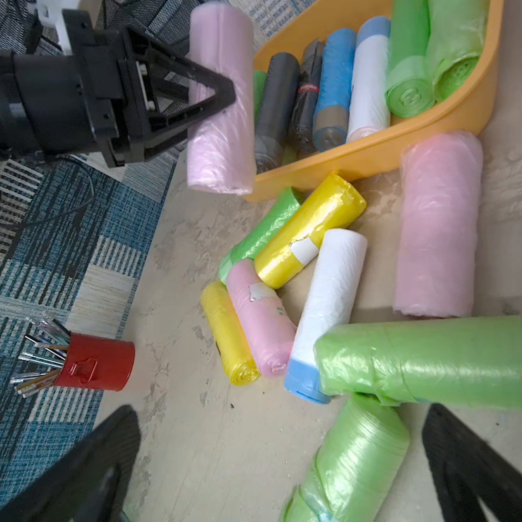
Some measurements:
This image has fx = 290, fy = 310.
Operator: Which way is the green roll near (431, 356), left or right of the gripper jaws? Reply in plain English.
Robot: Looks like right.
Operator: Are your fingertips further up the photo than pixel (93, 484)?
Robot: Yes.
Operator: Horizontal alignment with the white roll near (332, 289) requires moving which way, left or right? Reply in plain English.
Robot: The white roll near (332, 289)? right.
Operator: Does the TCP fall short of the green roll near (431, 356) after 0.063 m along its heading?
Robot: Yes
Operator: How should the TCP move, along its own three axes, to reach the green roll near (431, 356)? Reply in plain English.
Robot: The gripper should go 0.095 m to the right, 0.047 m down and 0.079 m forward.
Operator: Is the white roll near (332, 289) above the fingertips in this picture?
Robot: Yes.
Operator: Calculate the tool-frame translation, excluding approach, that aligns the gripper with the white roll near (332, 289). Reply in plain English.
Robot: Aligning the claw with the white roll near (332, 289) in the gripper's frame takes 0.047 m to the right and 0.055 m down.
